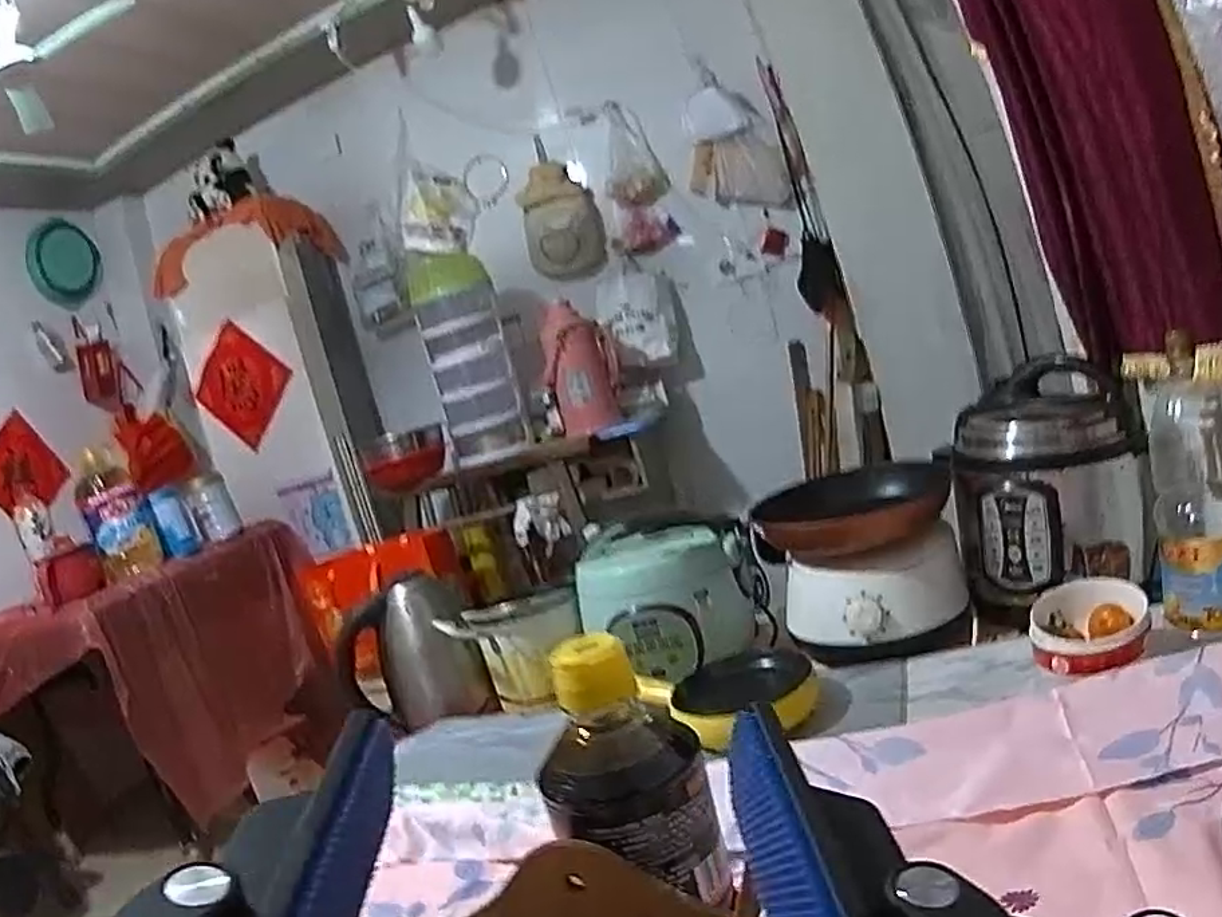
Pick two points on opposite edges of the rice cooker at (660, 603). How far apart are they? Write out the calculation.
Physical size: about 21.5 cm
Endpoints: (579, 609), (753, 598)
Size in pixels = sqrt((753 - 579)^2 + (609 - 598)^2) = 174 px
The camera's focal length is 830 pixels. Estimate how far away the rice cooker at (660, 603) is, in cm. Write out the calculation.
Depth = focal length * physical size / size in pixels = 830 * 21.5 / 174 = 102.6 cm
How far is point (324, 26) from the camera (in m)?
2.144
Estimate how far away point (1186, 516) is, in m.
0.608
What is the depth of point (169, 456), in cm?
288.4
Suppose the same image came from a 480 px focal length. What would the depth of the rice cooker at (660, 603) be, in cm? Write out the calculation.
Depth = focal length * physical size / size in pixels = 480 * 21.5 / 174 = 59.3 cm
